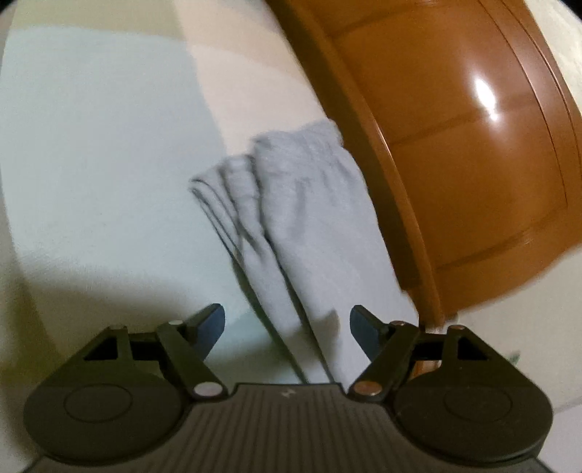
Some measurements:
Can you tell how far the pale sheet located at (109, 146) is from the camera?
~13.7 centimeters

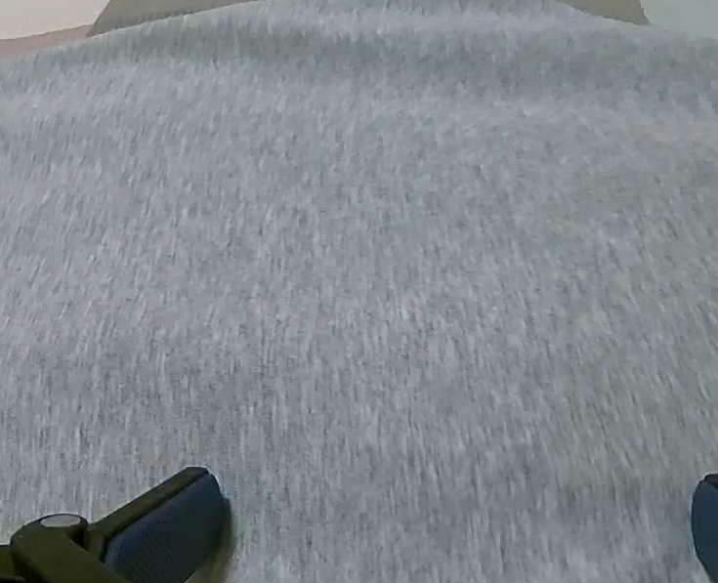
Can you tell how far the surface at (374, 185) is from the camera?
~20.5 centimeters

